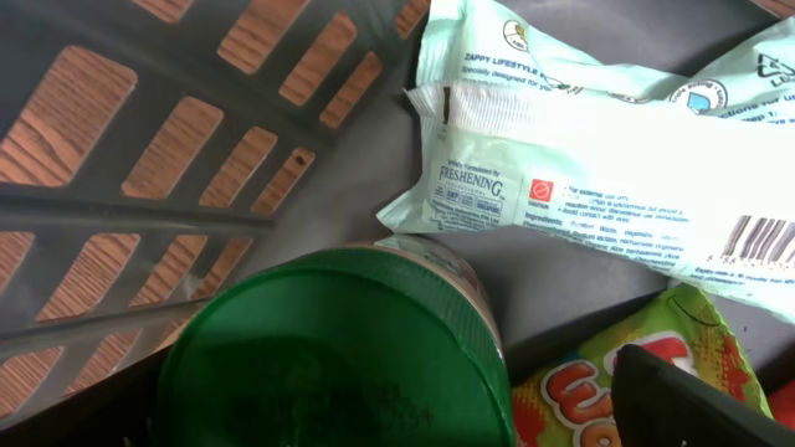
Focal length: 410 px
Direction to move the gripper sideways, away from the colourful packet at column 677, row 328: left.
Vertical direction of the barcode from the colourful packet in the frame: up
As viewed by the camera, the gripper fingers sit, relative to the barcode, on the left.
